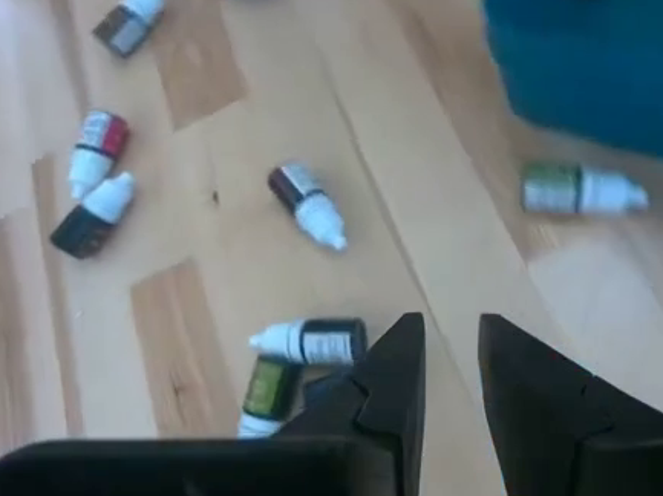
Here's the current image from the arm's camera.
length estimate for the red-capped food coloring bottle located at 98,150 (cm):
4.6
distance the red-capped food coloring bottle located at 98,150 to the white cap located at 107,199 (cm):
3.0
